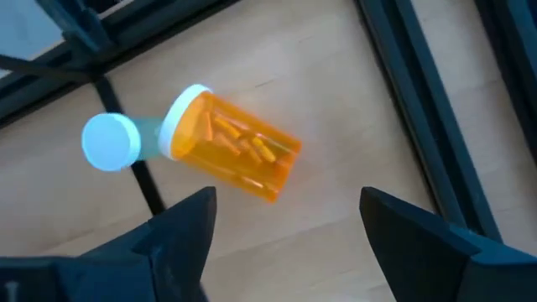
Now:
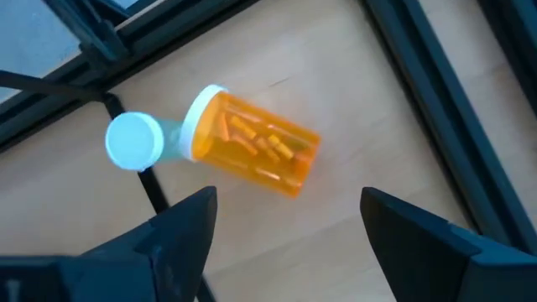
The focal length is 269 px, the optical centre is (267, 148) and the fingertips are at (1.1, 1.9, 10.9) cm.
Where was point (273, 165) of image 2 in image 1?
[255, 167]
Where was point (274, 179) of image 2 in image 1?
[255, 181]
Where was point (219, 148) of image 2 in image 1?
[200, 148]
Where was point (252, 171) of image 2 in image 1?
[233, 172]
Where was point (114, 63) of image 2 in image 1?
[98, 53]
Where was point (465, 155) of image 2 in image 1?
[444, 171]
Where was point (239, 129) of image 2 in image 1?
[224, 128]
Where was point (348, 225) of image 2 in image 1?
[329, 229]
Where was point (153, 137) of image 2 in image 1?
[129, 140]
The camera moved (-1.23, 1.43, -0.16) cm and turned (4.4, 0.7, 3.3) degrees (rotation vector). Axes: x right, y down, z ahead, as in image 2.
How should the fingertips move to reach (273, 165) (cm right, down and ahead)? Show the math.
Same point in image 1: (255, 167)
Lens distortion: small
Without the rotation = (255, 167) rotated by (-4.4, -0.7, -3.3) degrees = (253, 189)
Shift in y = 189 - 165 = 24 px
Pixels from centre = 189 - 148 = 41 px
Depth = (focal length × move down - pixels from centre × move ahead) / shift = (269 × 1.43 - 41 × (-0.16)) / 24 = (384.67 - (-6.56)) / 24 = 391.23 / 24 = 16.3 cm
Right of the camera = (x - centre x) × depth / focal length = (273 - 267) × 16.3 / 269 = 0.4 cm
Down from the camera = (y - centre y) × depth / focal length = (165 - 148) × 16.3 / 269 = 1.0 cm
Offset = (right, down, depth) - fingertips = (0.4, 1.0, 16.3) - (1.1, 1.9, 10.9) = (-0.7, -0.9, 5.4) cm
If I closed now, would that point be between the fingertips? no
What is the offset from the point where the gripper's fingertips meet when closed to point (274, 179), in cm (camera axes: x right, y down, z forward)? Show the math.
Same point in image 1: (255, 181)
Lens distortion: small
Without the rotation = (255, 181) rotated by (-4.4, -0.7, -3.3) degrees = (254, 203)
Shift in y = 203 - 179 = 24 px
Pixels from centre = 203 - 148 = 55 px
Depth = (focal length × move down - pixels from centre × move ahead) / shift = (269 × 1.43 - 55 × (-0.16)) / 24 = (384.67 - (-8.8)) / 24 = 393.47 / 24 = 16.4 cm
Right of the camera = (x - centre x) × depth / focal length = (274 - 267) × 16.4 / 269 = 0.4 cm
Down from the camera = (y - centre y) × depth / focal length = (179 - 148) × 16.4 / 269 = 1.9 cm
Offset = (right, down, depth) - fingertips = (0.4, 1.9, 16.4) - (1.1, 1.9, 10.9) = (-0.7, 0.0, 5.5) cm
If I closed now, would that point be between the fingertips? no
